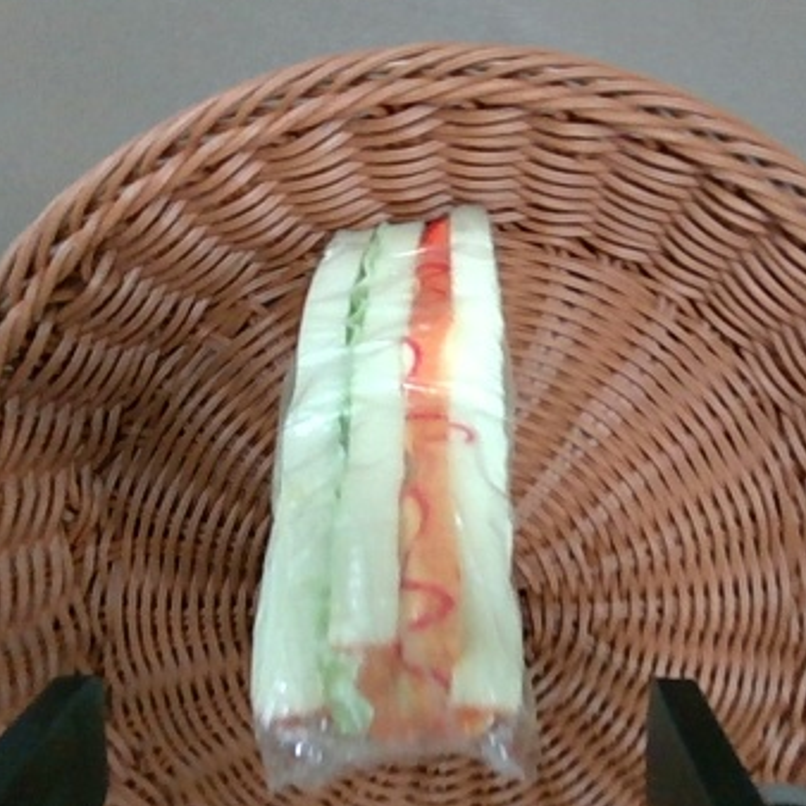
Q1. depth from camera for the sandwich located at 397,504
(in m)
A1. 0.185 meters

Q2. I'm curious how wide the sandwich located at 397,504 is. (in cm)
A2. 4.9 centimeters

